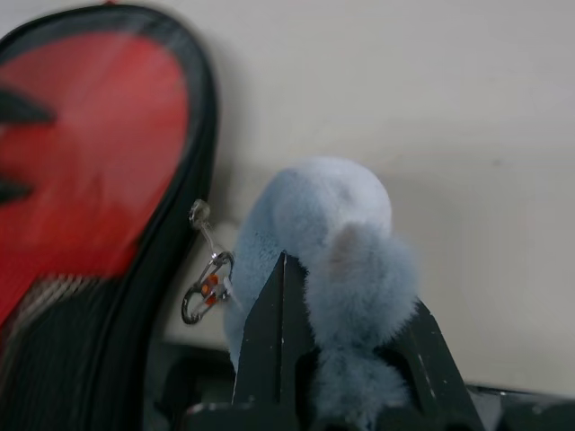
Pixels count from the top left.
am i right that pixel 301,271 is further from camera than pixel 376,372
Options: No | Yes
Yes
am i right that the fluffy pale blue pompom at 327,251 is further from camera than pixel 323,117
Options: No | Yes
No
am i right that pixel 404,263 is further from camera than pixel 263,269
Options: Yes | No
No
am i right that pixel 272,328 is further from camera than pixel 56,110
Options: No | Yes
No
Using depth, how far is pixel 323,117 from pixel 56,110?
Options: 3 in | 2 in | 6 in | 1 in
6 in
